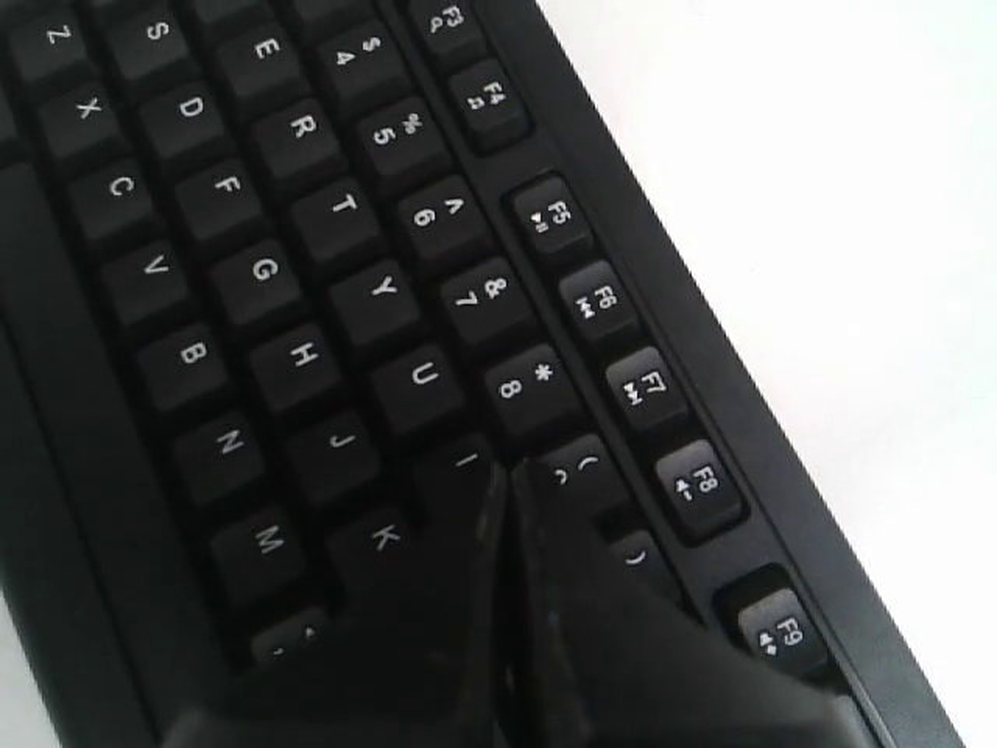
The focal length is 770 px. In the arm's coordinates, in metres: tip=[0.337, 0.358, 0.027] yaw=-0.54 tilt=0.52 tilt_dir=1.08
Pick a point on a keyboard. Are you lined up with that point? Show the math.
Keyboard: at (234, 234)
Going straight down, the gripper lands at: (506, 546)
Offset right in the picture ≈ -0.055 m
Offset up in the picture ≈ 0.059 m
Picture right, in the arm's axes = (cos(yaw), sin(yaw)) = (cos(-0.54), sin(-0.54)) = (0.858, -0.514)
Picture up, in the arm's axes = (-sin(yaw), cos(yaw)) = (0.514, 0.858)
Move = offset right × picture right + offset up × picture up = -0.055 × (0.858, -0.514) + 0.059 × (0.514, 0.858) = (-0.017, 0.079) m
Target = tip + move = (0.337, 0.358) + (-0.017, 0.079) = (0.320, 0.437) m
Length of the move = √((-0.017)² + 0.079²) = 0.081 m
Lined up (within 0.02 m)? 0.081 ≥ 0.02, so no
